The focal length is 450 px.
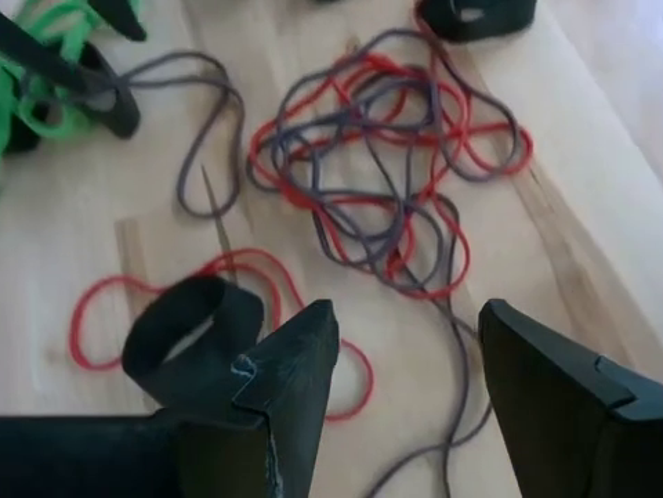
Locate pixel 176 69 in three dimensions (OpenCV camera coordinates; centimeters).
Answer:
(-7.5, -8.7, 22.4)

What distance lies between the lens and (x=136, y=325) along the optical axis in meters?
0.170

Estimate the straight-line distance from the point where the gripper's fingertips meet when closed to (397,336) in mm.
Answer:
61

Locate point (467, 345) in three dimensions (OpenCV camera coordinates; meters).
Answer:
(0.050, 0.035, 0.161)

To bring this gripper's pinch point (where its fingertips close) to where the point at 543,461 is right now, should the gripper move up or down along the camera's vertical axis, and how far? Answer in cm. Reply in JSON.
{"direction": "down", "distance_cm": 1.8}

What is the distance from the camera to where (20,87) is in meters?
0.210

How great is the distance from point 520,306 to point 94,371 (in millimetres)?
166

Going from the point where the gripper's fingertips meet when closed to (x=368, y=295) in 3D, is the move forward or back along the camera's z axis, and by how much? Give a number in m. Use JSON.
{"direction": "forward", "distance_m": 0.065}

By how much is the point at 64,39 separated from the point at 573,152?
231mm

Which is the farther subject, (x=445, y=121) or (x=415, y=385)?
(x=445, y=121)

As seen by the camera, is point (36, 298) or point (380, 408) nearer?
point (380, 408)

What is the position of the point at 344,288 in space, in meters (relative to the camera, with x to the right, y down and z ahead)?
(0.006, 0.015, 0.176)

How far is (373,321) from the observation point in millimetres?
170

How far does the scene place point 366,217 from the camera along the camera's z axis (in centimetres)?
18.2

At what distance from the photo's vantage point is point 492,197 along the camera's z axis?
176 millimetres

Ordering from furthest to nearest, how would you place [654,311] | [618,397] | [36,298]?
[36,298] > [654,311] > [618,397]

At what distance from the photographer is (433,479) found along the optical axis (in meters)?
0.150

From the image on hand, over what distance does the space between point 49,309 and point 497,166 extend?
0.195 m

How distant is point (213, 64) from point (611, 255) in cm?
19.6

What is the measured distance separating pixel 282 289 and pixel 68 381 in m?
0.091

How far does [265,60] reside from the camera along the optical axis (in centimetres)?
21.6

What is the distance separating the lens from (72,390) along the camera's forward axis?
184mm

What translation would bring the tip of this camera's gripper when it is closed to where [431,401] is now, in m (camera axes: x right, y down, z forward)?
(0.015, 0.037, 0.050)

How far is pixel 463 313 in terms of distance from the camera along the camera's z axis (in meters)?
0.164

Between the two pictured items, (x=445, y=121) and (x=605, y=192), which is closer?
(x=605, y=192)

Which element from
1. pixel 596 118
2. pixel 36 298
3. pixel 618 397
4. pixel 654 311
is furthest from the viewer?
pixel 36 298

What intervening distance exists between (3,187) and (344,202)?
161mm
